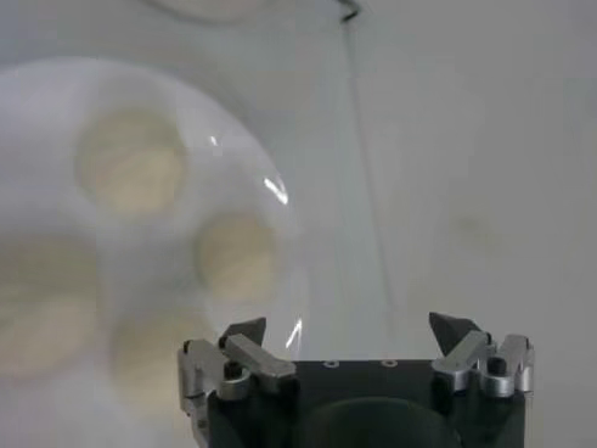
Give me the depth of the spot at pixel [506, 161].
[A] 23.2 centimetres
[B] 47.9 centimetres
B
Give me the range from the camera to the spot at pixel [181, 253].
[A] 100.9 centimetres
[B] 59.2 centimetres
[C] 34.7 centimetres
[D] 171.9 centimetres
C
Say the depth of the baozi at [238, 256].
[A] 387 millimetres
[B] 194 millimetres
A
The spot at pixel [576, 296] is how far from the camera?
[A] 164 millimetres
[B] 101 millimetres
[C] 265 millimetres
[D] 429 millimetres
D
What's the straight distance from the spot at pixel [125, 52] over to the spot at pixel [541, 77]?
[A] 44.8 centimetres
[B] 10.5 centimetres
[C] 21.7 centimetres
A
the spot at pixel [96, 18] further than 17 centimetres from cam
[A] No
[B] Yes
B
